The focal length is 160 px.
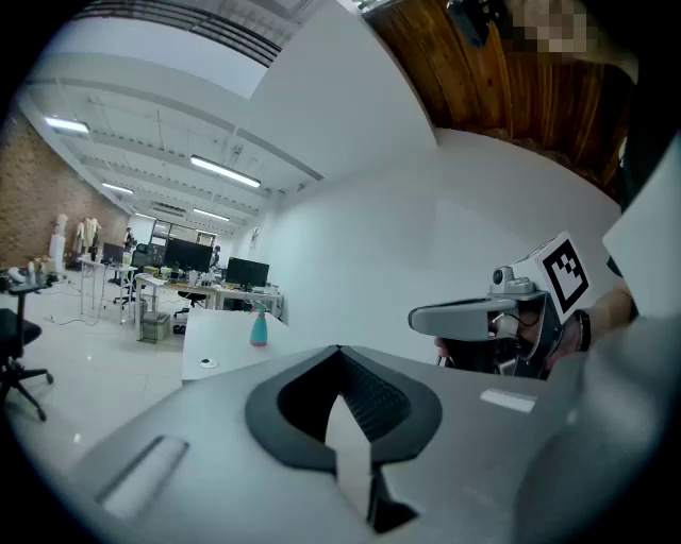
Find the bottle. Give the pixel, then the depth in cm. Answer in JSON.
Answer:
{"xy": [259, 328], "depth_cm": 64.1}

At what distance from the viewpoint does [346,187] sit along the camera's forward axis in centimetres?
188.1

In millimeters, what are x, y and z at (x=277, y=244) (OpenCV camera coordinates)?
(-1192, -451, 2919)

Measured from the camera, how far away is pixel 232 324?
0.810 m

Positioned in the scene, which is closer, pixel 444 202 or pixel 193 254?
pixel 444 202

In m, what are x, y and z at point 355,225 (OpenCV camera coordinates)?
(0.171, -0.455, 1.661)

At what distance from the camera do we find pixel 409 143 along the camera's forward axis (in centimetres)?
123.3

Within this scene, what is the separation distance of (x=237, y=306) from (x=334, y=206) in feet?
7.370

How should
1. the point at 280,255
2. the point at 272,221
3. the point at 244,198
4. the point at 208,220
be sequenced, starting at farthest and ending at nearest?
the point at 208,220 > the point at 244,198 > the point at 272,221 > the point at 280,255

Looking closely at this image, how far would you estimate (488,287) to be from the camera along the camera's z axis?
79.8 cm

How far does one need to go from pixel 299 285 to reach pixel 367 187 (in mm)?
1516

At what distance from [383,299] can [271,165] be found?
9.130 feet

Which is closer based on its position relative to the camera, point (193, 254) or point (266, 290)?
point (193, 254)

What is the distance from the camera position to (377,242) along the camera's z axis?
1.446 m

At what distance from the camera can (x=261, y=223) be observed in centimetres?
335.4

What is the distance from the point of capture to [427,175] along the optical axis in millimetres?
1194

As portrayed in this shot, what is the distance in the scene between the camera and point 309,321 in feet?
6.240

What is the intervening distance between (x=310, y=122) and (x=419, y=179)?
113.2cm
